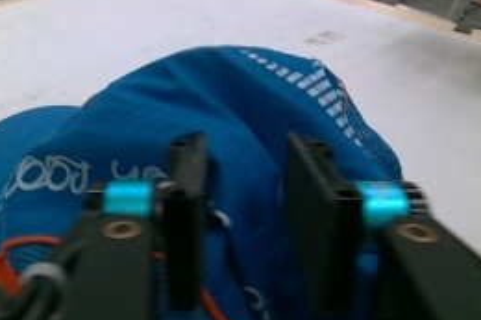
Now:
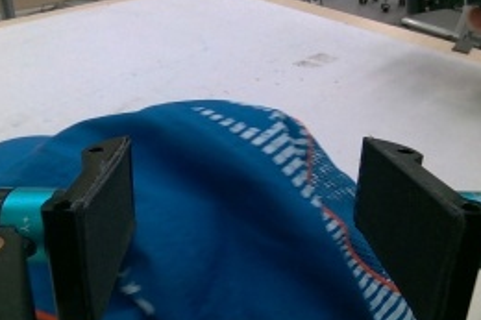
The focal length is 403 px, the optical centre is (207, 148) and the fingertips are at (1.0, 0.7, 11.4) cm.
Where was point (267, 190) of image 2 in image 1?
[315, 131]
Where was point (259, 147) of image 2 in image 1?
[306, 90]
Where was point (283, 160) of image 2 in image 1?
[327, 103]
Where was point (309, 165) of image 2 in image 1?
[346, 112]
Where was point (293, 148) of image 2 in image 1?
[333, 94]
